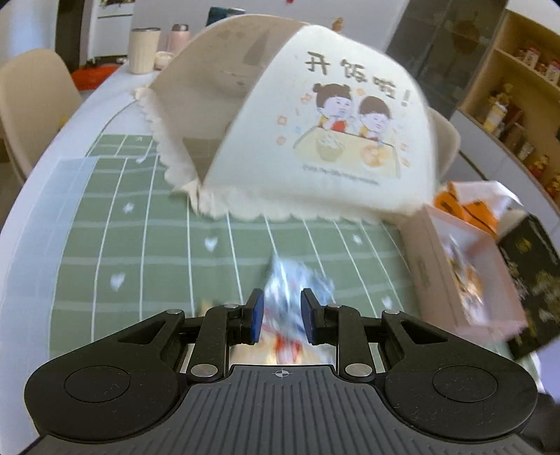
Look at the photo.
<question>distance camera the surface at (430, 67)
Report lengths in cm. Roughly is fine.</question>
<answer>125 cm.</answer>
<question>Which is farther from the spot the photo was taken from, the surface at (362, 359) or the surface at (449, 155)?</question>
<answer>The surface at (449, 155).</answer>
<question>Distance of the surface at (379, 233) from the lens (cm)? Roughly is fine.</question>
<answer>38 cm.</answer>
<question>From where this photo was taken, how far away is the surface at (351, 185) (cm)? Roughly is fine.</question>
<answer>35 cm.</answer>
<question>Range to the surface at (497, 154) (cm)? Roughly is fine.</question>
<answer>92 cm.</answer>
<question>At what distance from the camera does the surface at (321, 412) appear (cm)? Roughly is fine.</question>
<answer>5 cm.</answer>
